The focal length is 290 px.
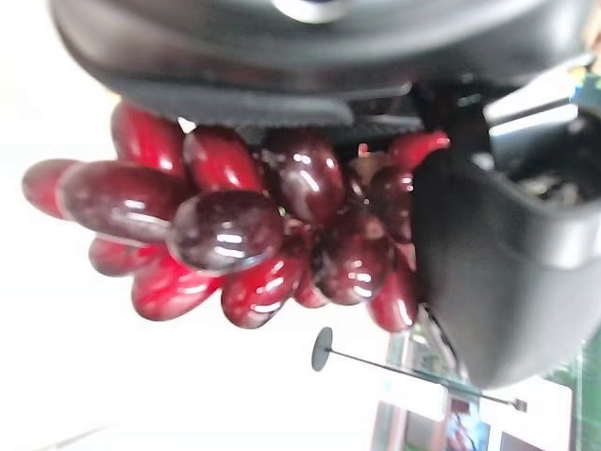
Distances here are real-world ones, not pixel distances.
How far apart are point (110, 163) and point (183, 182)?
19 mm

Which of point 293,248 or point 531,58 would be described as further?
point 293,248

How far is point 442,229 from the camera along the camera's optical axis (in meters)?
0.07

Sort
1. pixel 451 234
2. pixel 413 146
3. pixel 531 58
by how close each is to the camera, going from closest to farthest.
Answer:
pixel 531 58, pixel 451 234, pixel 413 146

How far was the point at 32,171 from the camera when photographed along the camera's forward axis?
0.305 feet

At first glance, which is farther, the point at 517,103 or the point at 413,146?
the point at 413,146

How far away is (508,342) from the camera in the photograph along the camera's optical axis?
0.07 metres

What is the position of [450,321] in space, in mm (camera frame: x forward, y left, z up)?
(75, -40, -26)

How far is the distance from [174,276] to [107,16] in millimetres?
64

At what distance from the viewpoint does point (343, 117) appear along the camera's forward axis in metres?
0.06

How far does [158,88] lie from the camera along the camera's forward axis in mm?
60

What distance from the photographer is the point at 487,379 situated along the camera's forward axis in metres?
0.08

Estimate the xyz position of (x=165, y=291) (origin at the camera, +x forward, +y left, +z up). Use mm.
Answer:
(88, 40, -20)

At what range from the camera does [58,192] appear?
0.08 meters

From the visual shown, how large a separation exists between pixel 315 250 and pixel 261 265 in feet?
0.06

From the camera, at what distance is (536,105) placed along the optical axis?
5.4 centimetres

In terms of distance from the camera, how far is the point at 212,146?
0.274ft

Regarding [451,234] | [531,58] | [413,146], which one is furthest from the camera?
[413,146]

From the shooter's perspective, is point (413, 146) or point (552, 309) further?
point (413, 146)

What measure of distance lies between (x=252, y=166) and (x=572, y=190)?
0.242ft

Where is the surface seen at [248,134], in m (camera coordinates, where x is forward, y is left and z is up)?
(0.088, 0.015, 0.027)

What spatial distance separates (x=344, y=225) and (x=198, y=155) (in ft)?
0.15

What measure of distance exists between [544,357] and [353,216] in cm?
5.9
